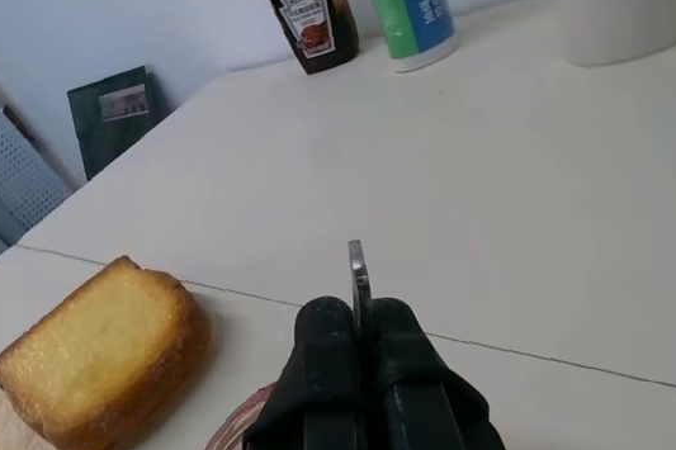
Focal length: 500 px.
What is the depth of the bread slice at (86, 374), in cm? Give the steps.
Actual size ≈ 10.4 cm
Endpoints: (28, 424), (187, 291)
Size in the image = √((187 - 28)² + (424 - 291)²) = 207 px
Distance from the camera = focal length · actual size / size in the image = 500 · 10.4 / 207 = 25.1 cm
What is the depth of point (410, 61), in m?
0.435
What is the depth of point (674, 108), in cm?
25.8
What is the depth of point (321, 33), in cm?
52.6
